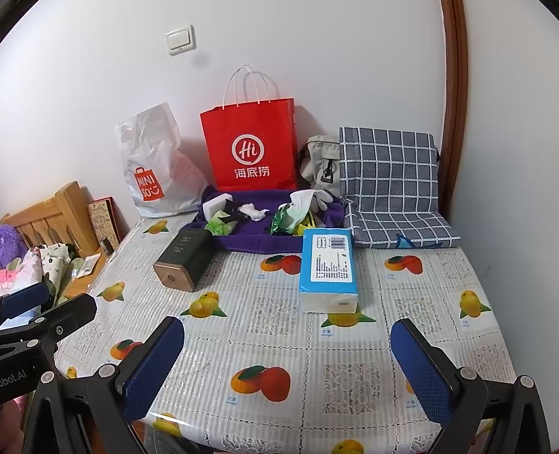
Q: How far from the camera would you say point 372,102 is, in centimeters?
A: Estimated at 61.7 cm.
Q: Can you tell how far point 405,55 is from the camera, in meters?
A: Somewhere near 0.514 m.
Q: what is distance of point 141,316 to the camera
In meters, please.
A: I'd say 0.393 m.
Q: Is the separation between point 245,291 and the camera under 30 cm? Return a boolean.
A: false
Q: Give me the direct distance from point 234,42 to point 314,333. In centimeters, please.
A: Best guess: 74.6 cm.
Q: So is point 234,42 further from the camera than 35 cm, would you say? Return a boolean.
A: true
